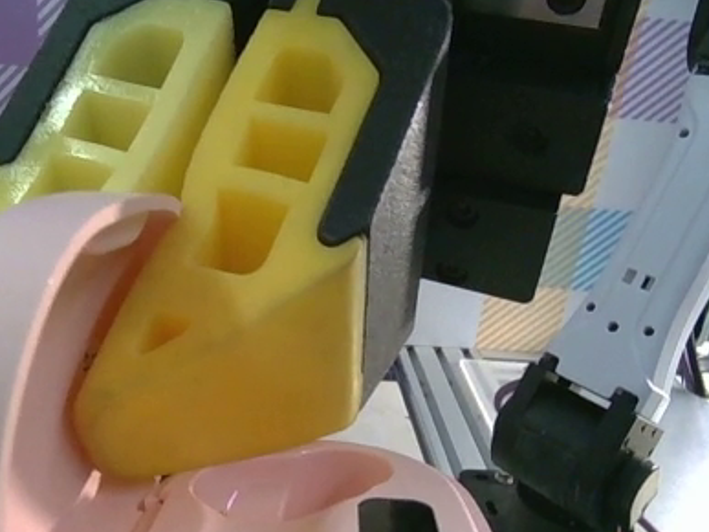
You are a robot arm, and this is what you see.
[request] Please report the distance between the lens and the surface at (638, 490). A rough figure will do.
[reply] approximately 390 millimeters
[request] Tell me the distance from the camera to the surface at (535, 248). A rough figure will do.
[reply] approximately 138 millimeters
[request] Find out if the surface at (264, 228) is farther than 200 millimeters from the camera
Reply YES or NO.
[reply] NO
